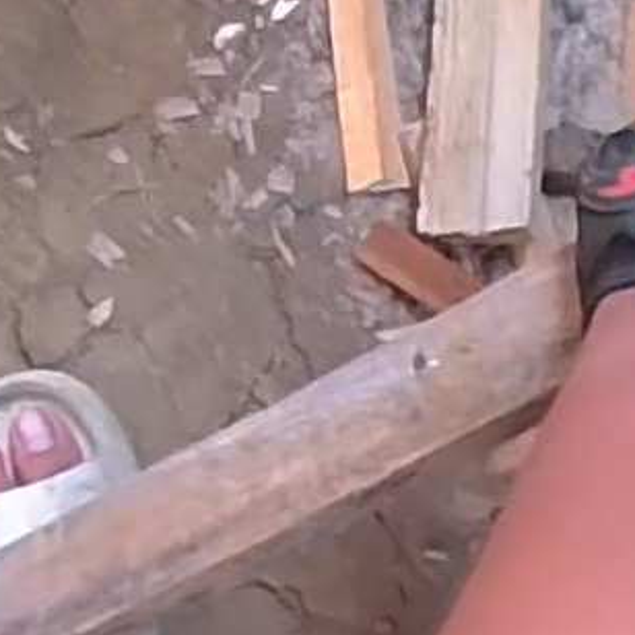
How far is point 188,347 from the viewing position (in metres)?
0.739

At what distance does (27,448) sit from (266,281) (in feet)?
0.499

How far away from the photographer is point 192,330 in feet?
2.428

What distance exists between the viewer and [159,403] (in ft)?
2.404

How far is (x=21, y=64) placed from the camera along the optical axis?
0.776 m

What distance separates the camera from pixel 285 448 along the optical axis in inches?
20.59

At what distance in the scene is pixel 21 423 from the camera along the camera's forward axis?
0.697 m

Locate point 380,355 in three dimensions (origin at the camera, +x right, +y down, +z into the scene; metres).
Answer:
(0.025, 0.015, 0.532)

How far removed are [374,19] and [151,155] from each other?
0.470ft

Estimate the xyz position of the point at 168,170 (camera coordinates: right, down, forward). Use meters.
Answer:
(-0.082, -0.081, 0.753)

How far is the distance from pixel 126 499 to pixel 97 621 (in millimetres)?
52

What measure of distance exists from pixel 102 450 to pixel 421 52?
27.9 cm

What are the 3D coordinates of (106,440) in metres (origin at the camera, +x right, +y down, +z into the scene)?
(-0.106, 0.061, 0.695)

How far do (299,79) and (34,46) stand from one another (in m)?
0.152

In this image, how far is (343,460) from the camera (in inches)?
19.96

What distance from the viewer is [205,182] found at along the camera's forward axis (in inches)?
29.51

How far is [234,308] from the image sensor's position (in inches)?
29.18
